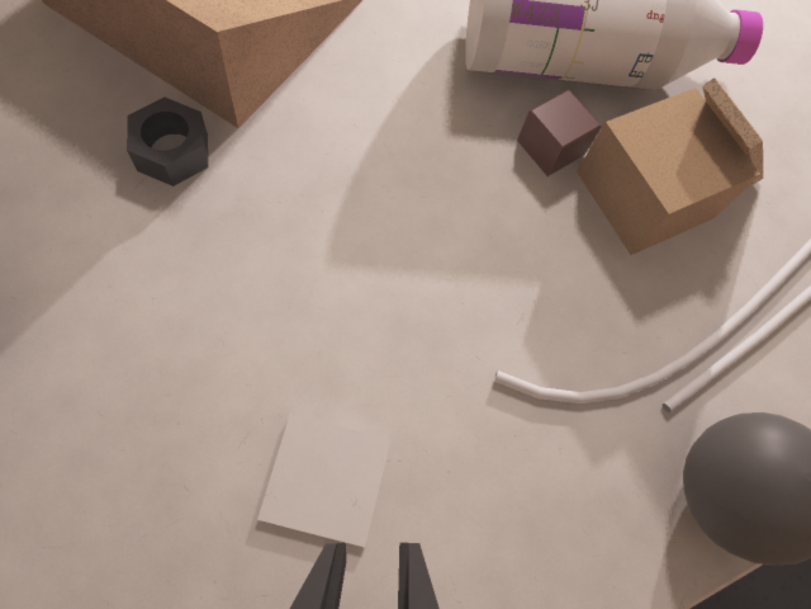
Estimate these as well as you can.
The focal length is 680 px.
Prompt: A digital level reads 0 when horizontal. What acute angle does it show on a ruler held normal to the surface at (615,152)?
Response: Around 0 deg.

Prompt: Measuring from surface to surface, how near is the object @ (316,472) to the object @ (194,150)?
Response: Around 0.145 meters.

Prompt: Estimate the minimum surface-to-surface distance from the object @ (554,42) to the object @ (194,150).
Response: Around 0.156 meters.

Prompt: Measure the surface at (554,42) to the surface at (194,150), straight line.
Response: Around 0.205 meters.

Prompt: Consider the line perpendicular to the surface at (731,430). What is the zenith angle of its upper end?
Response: Around 63 deg.

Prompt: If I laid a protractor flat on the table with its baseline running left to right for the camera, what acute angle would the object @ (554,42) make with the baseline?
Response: Around 3 deg.

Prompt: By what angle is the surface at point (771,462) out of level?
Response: Around 24 deg.

